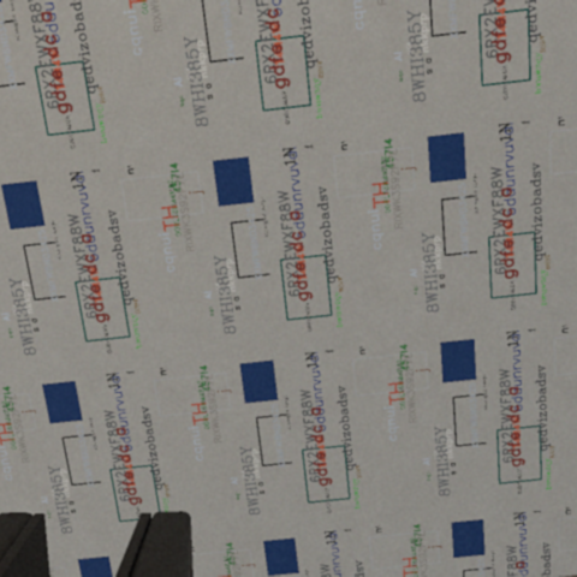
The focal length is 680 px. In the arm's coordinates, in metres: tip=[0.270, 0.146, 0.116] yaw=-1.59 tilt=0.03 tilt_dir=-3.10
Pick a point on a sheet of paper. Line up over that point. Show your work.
Sheet of paper: pixel (260, 283)
Spot straight below the gripper: (207, 316)
Offset right in the image: about 0.015 m
Offset up in the image: about 0.009 m
Image right, in the arm's axes = (cos(yaw), sin(yaw)) = (cos(-1.59), sin(-1.59)) = (-0.019, -1.000)
Image up, in the arm's axes = (-sin(yaw), cos(yaw)) = (1.000, -0.019)
Move = offset right * image right + offset up * image up = 0.015 * (-0.019, -1.000) + 0.009 * (1.000, -0.019) = (0.009, -0.015) m
Goal = tip + move = (0.270, 0.146) + (0.009, -0.015) = (0.279, 0.131) m
Distance to move = sqrt(0.009^2 + (-0.015)^2) = 0.017 m
Lined up before moving (within 0.02 m)? 0.017 < 0.02, so yes
